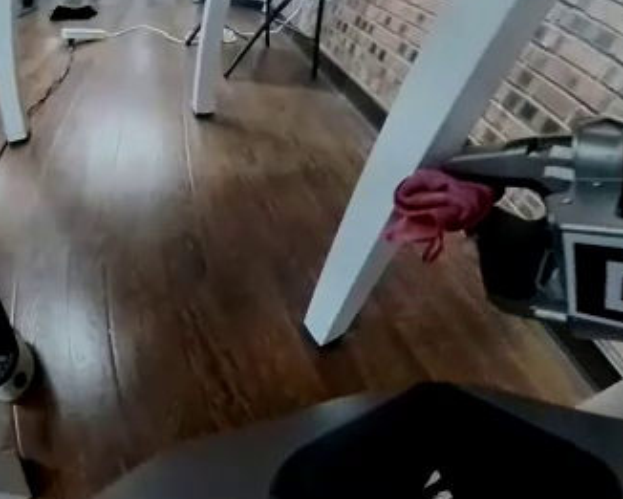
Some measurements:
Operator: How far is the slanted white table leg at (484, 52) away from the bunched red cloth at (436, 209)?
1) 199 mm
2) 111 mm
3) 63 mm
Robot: 2)
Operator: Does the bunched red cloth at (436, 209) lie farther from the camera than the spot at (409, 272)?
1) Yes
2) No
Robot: 2)
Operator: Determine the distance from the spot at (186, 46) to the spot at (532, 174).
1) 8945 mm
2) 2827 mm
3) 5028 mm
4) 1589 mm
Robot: 4)
